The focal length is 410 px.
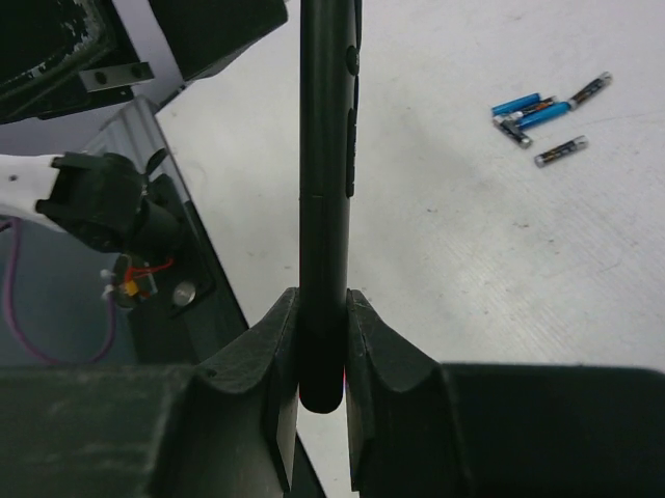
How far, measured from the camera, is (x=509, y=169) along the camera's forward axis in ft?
1.213

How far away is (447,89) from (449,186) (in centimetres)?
11.5

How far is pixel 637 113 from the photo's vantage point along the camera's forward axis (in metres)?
0.342

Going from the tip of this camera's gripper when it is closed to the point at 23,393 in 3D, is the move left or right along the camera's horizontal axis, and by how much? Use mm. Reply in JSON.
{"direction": "left", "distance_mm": 22}

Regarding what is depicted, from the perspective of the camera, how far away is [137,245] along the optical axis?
1.461 ft

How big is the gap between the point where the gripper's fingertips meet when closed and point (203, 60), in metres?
0.138

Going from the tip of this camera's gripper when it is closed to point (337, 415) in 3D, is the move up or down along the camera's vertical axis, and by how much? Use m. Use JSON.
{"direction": "down", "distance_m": 0.128}

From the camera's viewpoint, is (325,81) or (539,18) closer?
(325,81)

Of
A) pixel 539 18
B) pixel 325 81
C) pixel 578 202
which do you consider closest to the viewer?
pixel 325 81

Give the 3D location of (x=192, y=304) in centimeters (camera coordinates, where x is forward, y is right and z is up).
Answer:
(45.7, -15.4, -6.4)

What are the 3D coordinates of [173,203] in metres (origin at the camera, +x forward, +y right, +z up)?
(0.522, -0.201, 0.056)

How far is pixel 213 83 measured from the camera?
1.952ft

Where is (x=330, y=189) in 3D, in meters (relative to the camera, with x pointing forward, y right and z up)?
(0.099, 0.000, 0.014)

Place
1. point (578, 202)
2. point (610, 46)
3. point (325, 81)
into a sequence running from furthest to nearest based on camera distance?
point (610, 46) > point (578, 202) > point (325, 81)

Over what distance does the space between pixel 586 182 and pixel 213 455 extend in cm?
38.2

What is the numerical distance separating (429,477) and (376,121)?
0.445 m

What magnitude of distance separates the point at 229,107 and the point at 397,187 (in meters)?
0.287

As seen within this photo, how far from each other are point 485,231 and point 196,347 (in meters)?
0.314

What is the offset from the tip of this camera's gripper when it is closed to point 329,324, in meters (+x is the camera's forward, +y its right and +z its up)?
(-0.041, 0.003, -0.001)

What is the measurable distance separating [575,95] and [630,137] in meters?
0.059

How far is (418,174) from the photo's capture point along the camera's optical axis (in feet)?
1.332

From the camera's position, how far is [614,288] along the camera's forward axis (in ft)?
0.999

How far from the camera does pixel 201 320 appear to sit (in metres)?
0.447

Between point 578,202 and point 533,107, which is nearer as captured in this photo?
point 578,202

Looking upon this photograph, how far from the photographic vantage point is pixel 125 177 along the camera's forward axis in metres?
0.397

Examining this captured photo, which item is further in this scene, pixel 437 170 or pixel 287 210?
pixel 287 210

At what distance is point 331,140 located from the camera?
0.315 feet
